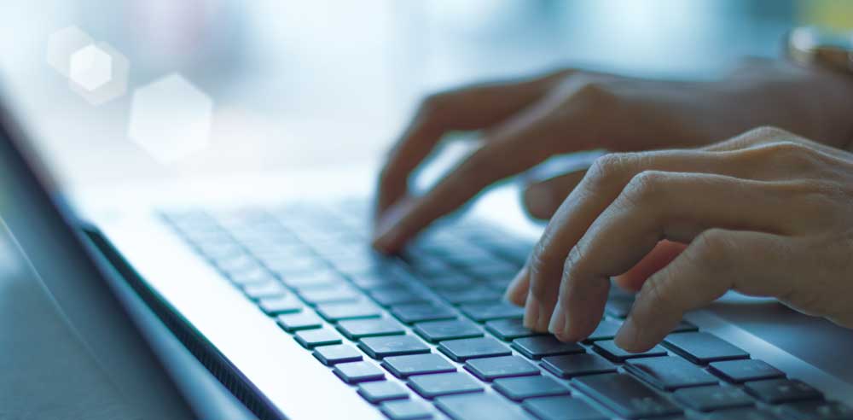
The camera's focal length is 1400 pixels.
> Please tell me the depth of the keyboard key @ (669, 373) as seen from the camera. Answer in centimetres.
25.9 centimetres
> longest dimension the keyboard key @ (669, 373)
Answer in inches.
0.7 inches
